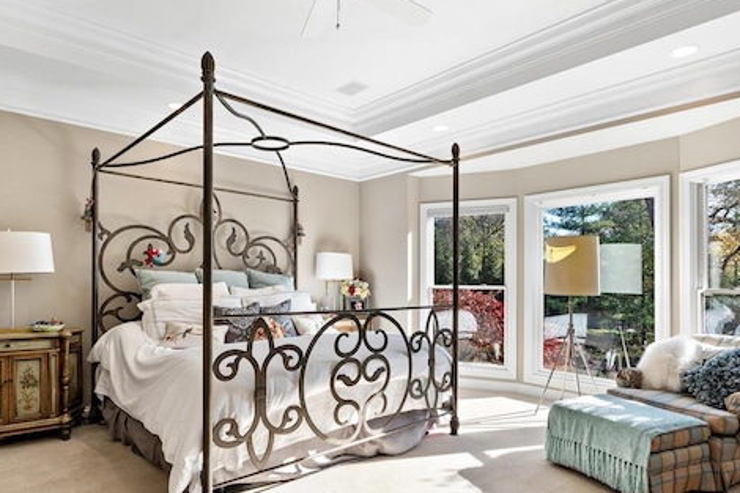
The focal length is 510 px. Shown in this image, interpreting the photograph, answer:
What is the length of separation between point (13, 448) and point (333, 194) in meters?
3.86

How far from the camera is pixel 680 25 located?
300cm

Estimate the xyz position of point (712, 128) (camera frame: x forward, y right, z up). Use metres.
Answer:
(4.08, 2.66, 0.91)

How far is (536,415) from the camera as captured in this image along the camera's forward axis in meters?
4.42

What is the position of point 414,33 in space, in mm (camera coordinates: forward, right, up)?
(3525, 299, 1419)

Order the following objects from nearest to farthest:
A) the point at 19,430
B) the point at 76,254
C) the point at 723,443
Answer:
the point at 723,443, the point at 19,430, the point at 76,254

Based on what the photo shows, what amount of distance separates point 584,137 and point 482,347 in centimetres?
244

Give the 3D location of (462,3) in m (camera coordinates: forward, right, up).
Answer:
(3.17, 0.55, 1.45)

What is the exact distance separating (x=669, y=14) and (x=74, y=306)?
4619mm

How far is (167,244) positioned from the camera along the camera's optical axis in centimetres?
461

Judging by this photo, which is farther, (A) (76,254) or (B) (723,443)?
(A) (76,254)

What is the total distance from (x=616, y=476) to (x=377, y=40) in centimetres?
309

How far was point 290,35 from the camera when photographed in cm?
355

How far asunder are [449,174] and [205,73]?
3.61m

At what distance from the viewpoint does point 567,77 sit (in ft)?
12.0

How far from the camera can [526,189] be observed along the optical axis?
5.37m

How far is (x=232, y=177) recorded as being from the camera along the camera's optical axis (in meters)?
5.14

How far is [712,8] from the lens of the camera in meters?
2.89

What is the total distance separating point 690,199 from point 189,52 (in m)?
4.08

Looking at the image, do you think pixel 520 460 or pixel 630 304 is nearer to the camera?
pixel 520 460

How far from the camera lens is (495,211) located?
18.3 feet

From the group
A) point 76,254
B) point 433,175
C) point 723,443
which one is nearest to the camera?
point 723,443

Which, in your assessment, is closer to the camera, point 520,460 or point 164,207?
point 520,460
